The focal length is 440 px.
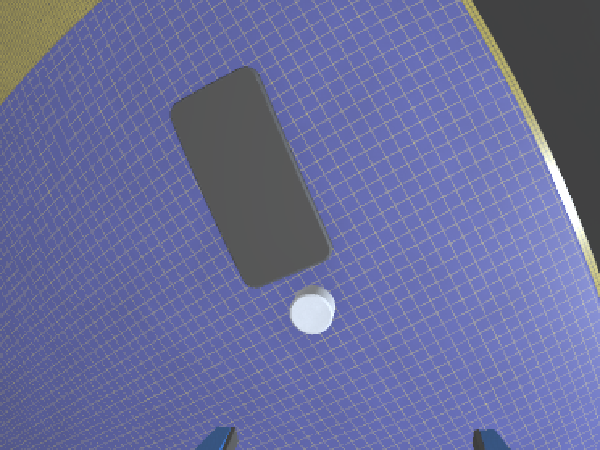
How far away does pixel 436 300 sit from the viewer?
320mm

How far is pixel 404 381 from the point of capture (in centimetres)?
33.8

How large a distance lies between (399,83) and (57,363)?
418mm

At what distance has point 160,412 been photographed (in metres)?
0.389

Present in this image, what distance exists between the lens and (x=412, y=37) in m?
0.287

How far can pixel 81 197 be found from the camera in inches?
14.10

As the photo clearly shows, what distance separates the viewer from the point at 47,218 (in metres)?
0.370

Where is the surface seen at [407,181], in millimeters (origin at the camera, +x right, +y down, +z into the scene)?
(76, -32, 307)

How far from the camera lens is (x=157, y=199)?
345 millimetres

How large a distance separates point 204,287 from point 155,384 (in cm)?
11.7

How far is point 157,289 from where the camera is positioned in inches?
14.21

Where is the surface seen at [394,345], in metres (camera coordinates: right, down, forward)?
(0.073, 0.095, 0.333)
